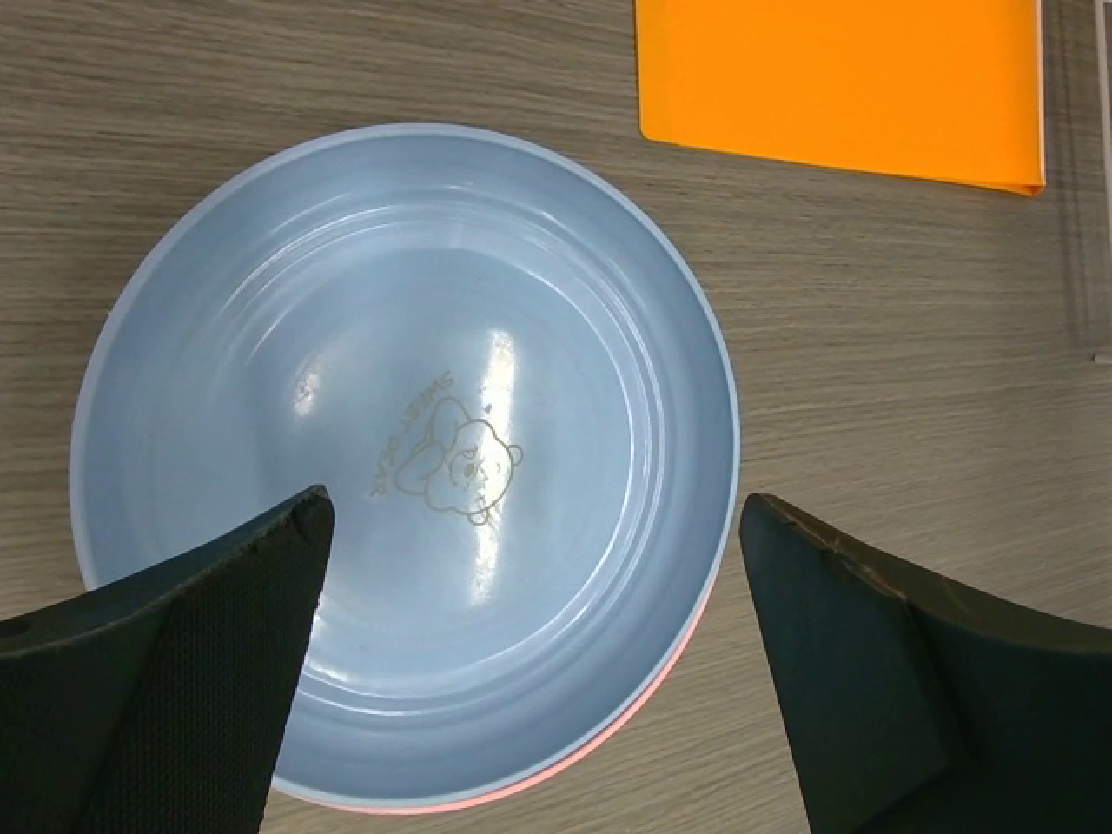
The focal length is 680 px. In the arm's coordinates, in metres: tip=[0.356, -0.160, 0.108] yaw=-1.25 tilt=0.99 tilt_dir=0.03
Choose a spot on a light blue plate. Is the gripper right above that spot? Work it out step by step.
Light blue plate: at (423, 320)
Going straight down, the gripper lands at: (440, 486)
Error right in the image ≈ -0.009 m
Error up in the image ≈ 0.053 m
Image right, in the arm's axes = (cos(yaw), sin(yaw)) = (cos(-1.25), sin(-1.25)) = (0.315, -0.949)
Image up, in the arm's axes = (-sin(yaw), cos(yaw)) = (0.949, 0.315)
Move = error right × image right + error up × image up = -0.009 × (0.315, -0.949) + 0.053 × (0.949, 0.315) = (0.047, 0.025) m
New position = tip + move = (0.356, -0.160) + (0.047, 0.025) = (0.403, -0.135) m
Distance to move = √(0.047² + 0.025²) = 0.053 m
Lined up (within 0.02 m)? 0.053 ≥ 0.02, so no
